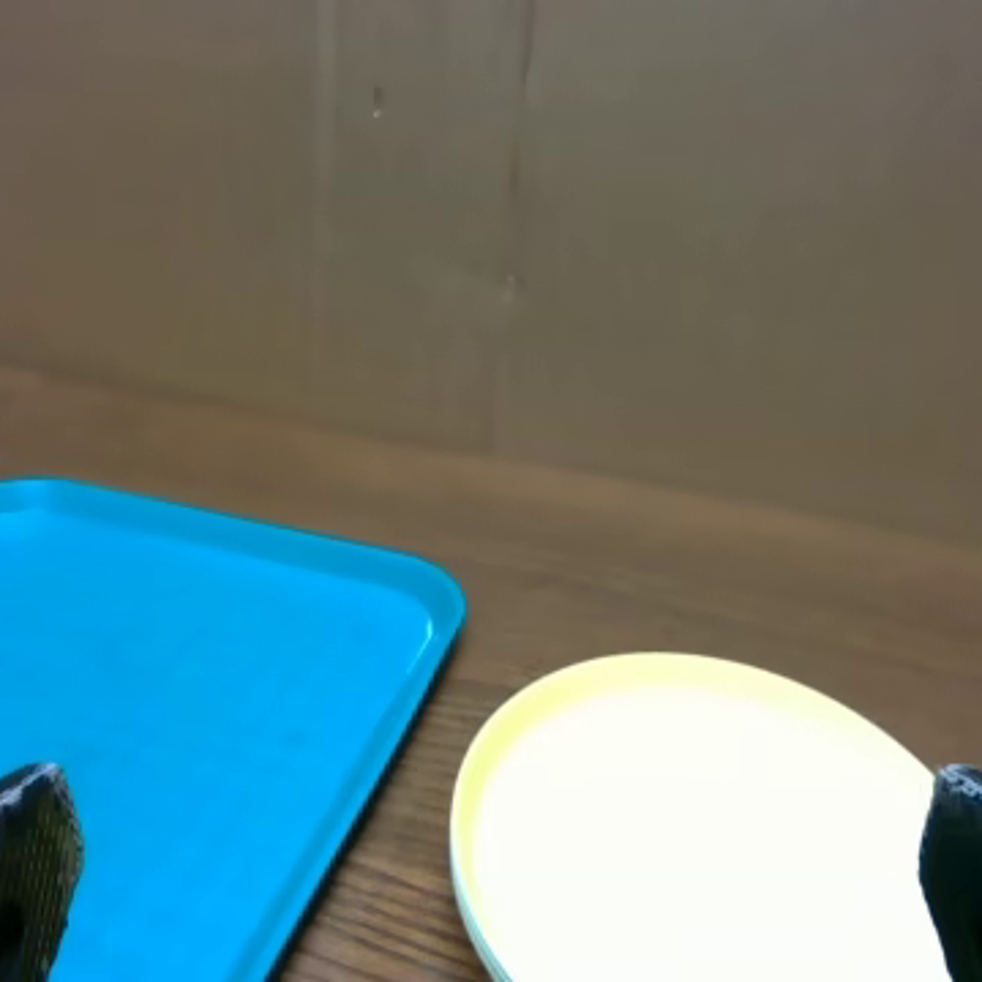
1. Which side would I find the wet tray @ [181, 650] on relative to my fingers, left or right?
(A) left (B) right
A
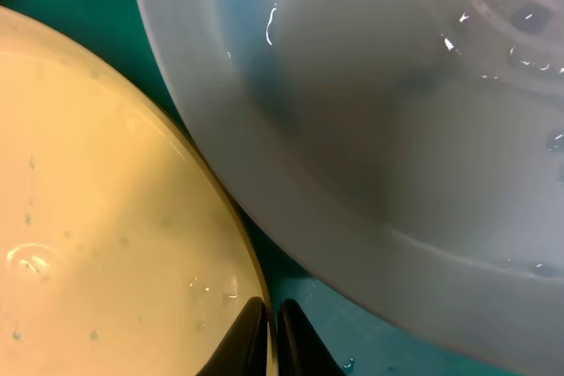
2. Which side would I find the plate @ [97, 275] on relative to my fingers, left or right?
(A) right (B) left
B
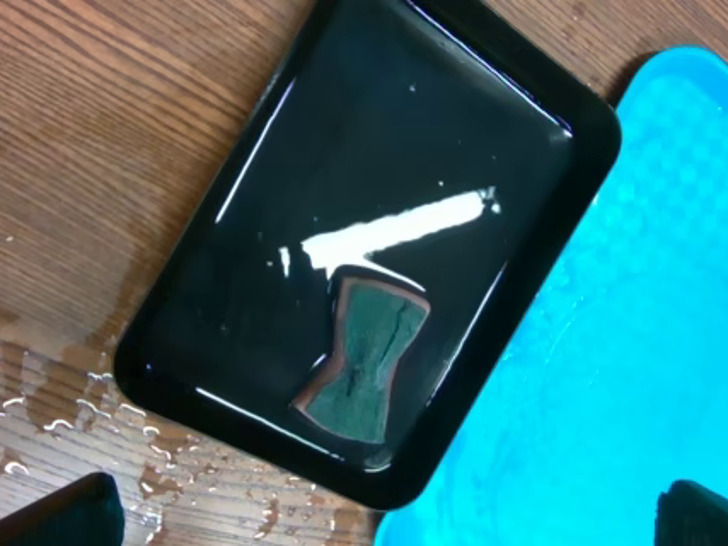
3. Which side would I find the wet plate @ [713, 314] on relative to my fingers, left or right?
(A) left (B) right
B
